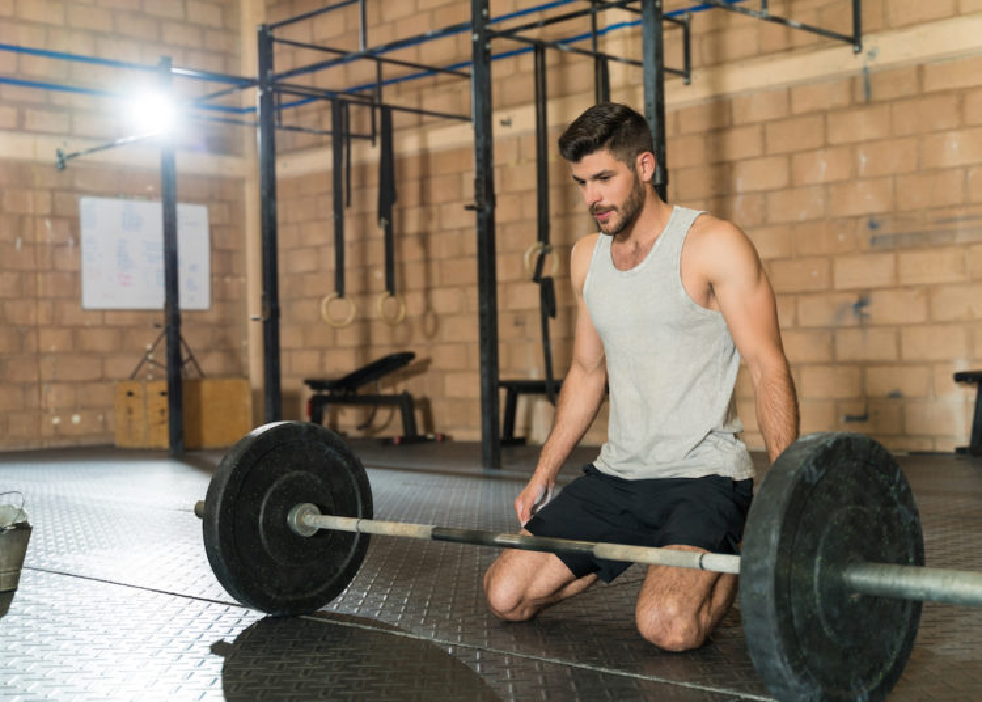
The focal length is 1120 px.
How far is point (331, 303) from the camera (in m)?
7.36
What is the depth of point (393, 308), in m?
7.49
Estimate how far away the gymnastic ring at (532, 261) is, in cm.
634.8
